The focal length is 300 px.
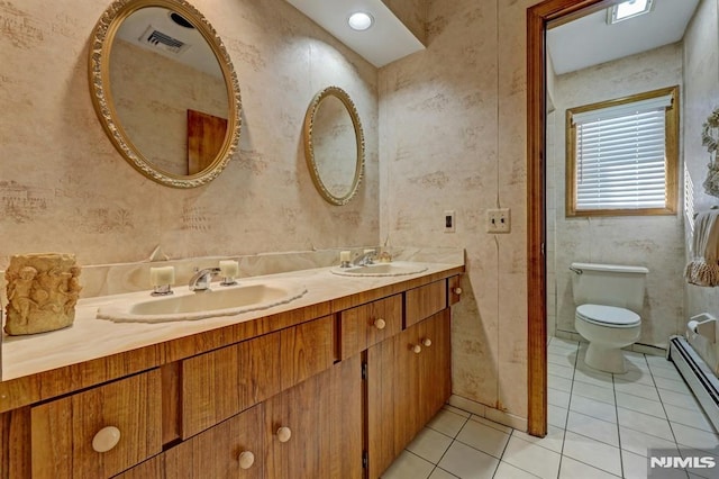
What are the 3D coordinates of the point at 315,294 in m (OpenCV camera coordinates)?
(-0.14, 0.17, 0.96)

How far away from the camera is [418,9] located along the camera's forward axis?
5.76ft

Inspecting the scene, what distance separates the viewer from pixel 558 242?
9.14 feet

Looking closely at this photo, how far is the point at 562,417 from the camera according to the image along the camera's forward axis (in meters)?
1.62

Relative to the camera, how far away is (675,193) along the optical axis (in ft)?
7.47

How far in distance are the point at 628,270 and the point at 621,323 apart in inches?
23.3

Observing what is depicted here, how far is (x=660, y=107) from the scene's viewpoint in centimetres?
235

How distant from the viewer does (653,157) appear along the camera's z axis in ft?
7.84

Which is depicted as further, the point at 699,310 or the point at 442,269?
the point at 699,310

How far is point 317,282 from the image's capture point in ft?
3.91

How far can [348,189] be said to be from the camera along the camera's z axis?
1832 millimetres

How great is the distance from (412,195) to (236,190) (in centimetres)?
108

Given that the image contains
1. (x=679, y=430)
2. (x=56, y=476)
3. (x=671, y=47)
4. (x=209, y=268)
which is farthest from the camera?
(x=671, y=47)

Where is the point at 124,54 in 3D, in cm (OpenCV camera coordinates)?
(-78, -61, 99)

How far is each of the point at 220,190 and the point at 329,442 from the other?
1015 mm

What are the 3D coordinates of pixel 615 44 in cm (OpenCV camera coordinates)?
(198, -151, 231)

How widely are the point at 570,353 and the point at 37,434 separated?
10.1ft

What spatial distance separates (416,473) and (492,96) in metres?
1.84

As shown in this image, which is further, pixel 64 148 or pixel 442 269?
pixel 442 269

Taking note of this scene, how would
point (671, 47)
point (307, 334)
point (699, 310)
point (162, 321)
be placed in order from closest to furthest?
1. point (162, 321)
2. point (307, 334)
3. point (699, 310)
4. point (671, 47)

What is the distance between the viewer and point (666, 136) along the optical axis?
233 centimetres

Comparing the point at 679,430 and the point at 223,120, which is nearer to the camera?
the point at 223,120

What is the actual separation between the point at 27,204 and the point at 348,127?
1.46 meters
